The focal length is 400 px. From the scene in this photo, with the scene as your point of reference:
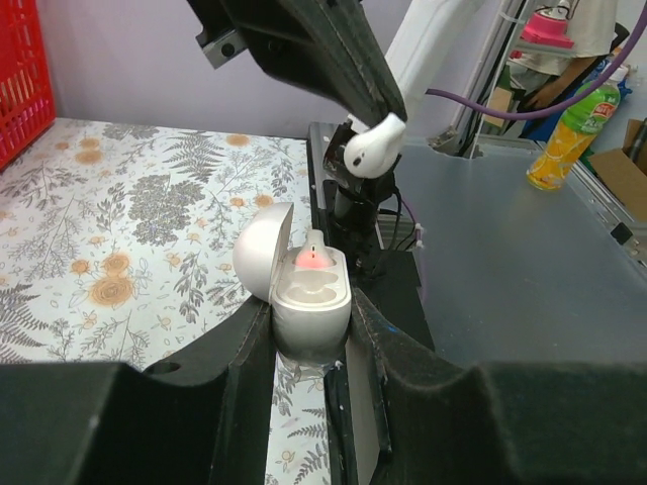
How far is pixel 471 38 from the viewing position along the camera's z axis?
2.211 feet

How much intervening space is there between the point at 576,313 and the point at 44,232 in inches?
27.40

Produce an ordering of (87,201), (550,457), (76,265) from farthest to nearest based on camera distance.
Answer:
(87,201)
(76,265)
(550,457)

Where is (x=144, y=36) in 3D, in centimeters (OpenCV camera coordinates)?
(-28.0, -34.1, 63.9)

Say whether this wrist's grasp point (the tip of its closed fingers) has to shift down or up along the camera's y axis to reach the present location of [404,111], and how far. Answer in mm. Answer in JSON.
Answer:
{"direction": "up", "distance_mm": 62}

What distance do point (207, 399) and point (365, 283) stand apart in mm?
465

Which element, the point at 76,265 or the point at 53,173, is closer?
the point at 76,265

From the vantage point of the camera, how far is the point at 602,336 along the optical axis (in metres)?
0.501

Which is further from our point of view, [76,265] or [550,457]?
[76,265]

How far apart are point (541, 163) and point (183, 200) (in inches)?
24.72

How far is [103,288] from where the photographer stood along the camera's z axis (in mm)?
445

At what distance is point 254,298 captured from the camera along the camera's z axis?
0.126 meters

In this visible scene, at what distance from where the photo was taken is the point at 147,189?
577mm

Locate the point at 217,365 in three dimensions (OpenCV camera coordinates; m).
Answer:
(-0.019, 0.023, 0.076)

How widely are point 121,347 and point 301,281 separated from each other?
352 mm

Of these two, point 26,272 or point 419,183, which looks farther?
point 419,183

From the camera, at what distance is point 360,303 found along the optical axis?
12.3 centimetres

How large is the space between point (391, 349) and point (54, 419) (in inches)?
2.71

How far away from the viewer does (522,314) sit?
0.508 m

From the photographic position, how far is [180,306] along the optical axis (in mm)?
442

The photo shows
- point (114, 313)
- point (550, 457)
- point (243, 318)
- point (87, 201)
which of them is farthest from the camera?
point (87, 201)

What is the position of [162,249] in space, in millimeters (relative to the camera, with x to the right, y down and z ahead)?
(-193, 4, 499)

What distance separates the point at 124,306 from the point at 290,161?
1.207 feet

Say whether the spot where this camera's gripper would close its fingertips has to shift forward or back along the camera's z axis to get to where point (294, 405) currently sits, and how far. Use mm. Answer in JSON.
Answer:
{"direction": "forward", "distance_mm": 231}

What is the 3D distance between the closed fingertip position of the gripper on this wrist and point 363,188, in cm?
35.2

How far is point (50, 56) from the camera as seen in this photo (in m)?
0.649

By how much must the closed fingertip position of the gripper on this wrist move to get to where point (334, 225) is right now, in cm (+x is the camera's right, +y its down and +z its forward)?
(2.7, -4.7, 40.8)
